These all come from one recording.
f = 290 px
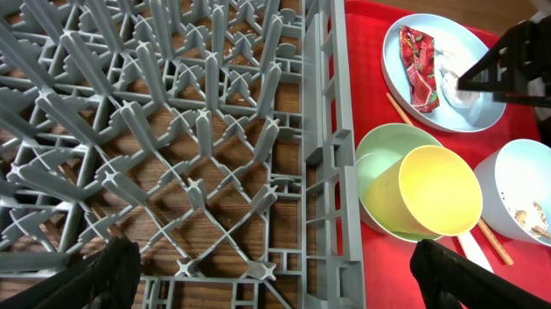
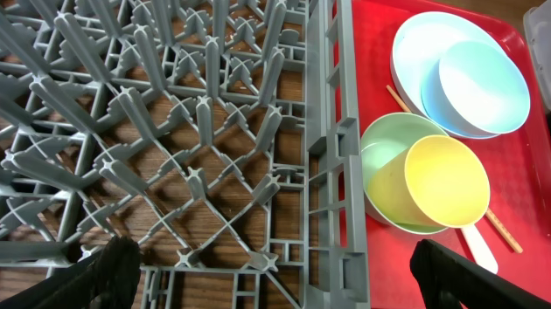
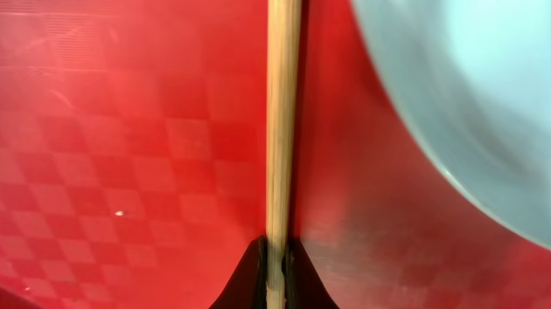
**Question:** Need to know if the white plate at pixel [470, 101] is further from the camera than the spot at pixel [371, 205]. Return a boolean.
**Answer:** false

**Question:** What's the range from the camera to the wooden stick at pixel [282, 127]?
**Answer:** 7.4 cm

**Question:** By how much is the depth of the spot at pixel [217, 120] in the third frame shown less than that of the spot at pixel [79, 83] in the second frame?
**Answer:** 19.1 cm

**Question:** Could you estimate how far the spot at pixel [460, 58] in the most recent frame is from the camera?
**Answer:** 6.1 cm

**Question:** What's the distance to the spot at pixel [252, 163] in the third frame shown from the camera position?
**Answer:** 8.3 cm

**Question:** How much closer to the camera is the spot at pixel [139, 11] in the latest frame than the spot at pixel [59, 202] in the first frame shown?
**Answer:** 18.0 cm

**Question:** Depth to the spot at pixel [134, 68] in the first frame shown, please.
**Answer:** 27.9 cm

